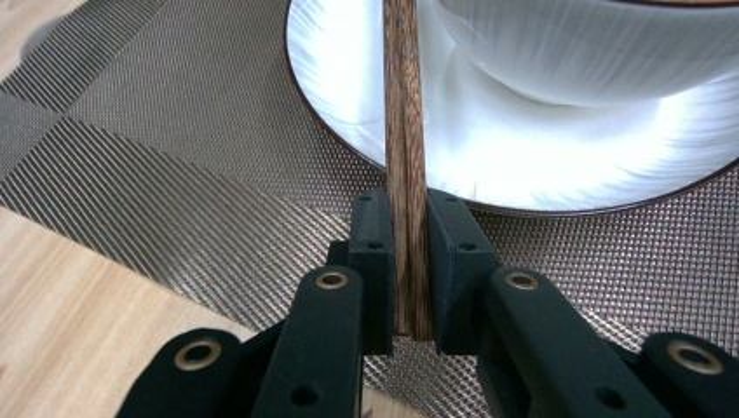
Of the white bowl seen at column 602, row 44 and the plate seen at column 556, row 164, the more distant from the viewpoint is the plate.
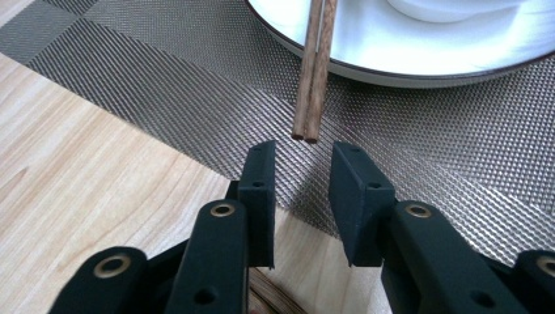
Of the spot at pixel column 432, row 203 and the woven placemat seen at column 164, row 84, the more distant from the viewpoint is the woven placemat seen at column 164, row 84.
